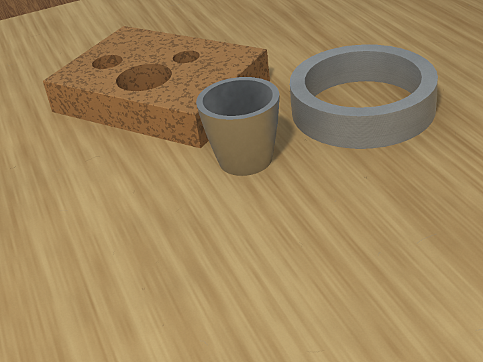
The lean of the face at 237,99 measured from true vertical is 9°.
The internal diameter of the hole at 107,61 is 2 cm.
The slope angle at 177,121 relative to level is 90°.
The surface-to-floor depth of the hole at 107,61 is 1 cm.
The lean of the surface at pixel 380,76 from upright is 0°.
